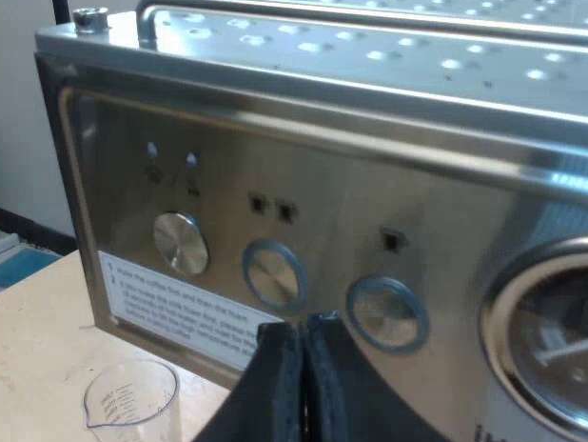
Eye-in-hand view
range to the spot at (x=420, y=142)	0.11 m
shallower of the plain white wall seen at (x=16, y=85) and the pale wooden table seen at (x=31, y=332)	the pale wooden table
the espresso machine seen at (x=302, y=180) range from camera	0.13 m
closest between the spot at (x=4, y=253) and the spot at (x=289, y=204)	the spot at (x=289, y=204)
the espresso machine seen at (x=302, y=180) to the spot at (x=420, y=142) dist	0.03 m
